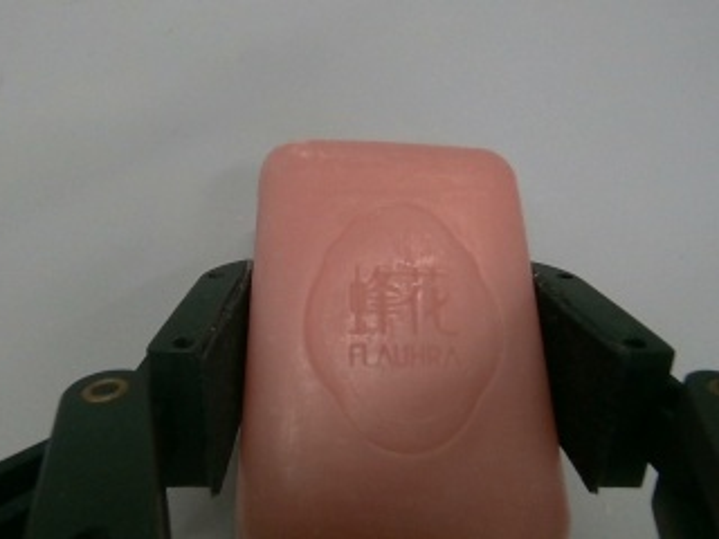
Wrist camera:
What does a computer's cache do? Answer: It keeps recently or often used data close at hand so it can be reached faster.
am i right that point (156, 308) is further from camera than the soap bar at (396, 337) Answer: yes
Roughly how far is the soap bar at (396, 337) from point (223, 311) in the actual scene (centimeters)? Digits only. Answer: 2.7
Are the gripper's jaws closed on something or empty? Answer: The jaws are closed on something, one pressing against each side of it.
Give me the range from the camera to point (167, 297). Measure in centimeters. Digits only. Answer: 10.6
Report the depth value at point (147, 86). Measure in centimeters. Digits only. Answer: 12.7
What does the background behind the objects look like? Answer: It is a plain, pale grey or white surface.
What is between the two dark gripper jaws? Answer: A pink bar of soap
